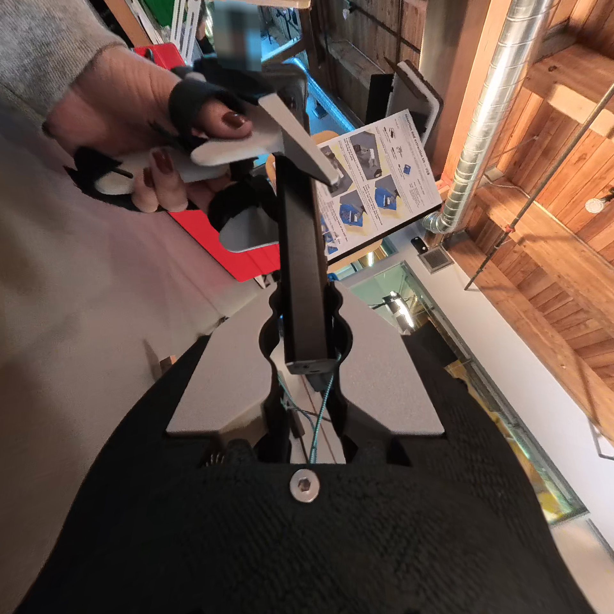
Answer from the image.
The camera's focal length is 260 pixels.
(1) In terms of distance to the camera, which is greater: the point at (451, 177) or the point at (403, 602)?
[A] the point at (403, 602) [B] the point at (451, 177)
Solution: B
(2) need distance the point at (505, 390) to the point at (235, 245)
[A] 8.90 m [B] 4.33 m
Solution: B
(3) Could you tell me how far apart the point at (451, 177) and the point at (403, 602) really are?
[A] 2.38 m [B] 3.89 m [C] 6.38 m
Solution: B
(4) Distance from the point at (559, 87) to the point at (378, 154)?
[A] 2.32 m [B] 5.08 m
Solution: A
